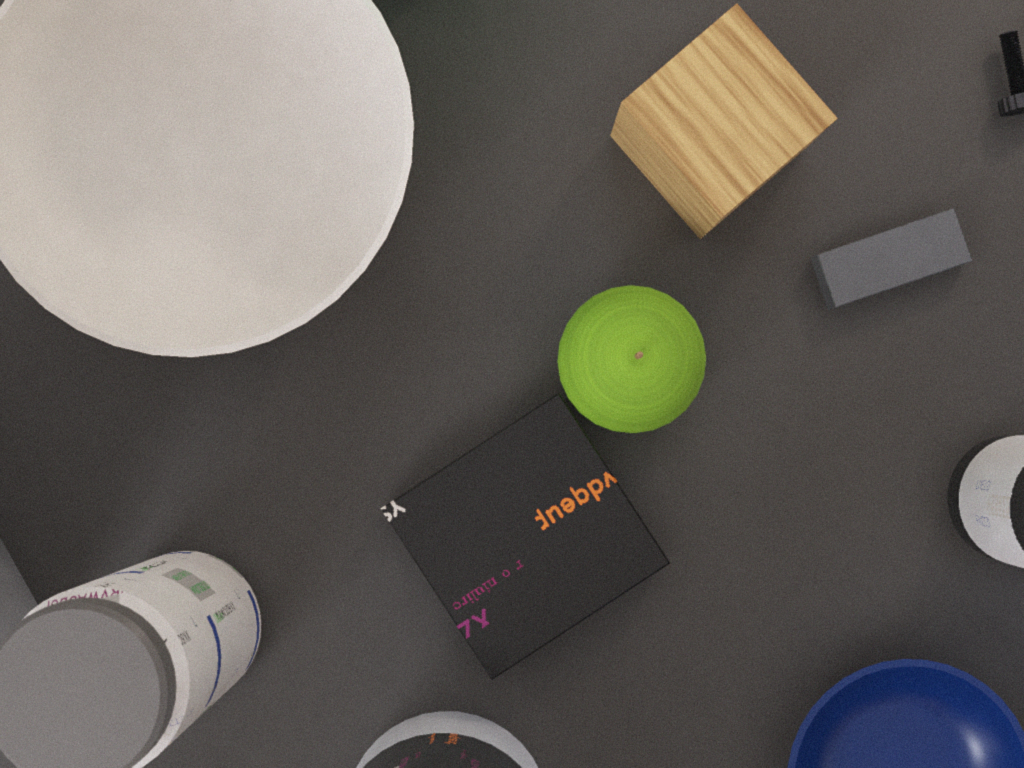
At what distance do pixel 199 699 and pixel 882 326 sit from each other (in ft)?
1.06

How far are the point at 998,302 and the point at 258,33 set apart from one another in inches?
13.41

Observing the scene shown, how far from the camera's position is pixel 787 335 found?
573mm

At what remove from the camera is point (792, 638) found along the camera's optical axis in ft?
1.87

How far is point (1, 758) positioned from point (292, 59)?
1.073 feet

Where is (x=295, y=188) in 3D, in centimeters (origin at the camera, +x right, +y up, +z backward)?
(-9.4, 8.5, -57.2)

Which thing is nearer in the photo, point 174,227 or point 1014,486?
point 1014,486

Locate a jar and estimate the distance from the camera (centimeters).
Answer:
(124, 662), 42.1 centimeters

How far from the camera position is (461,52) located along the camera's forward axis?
0.58m

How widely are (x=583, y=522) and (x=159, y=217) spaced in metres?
0.23

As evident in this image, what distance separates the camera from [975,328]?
573 mm

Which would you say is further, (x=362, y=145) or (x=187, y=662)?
(x=362, y=145)

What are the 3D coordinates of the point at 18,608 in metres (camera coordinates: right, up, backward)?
(-0.206, -0.094, -0.550)

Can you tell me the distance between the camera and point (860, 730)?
564 millimetres

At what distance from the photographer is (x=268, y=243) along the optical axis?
57.0 cm

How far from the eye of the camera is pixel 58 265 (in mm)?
536

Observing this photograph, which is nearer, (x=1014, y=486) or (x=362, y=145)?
(x=1014, y=486)

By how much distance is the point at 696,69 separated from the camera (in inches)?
20.33
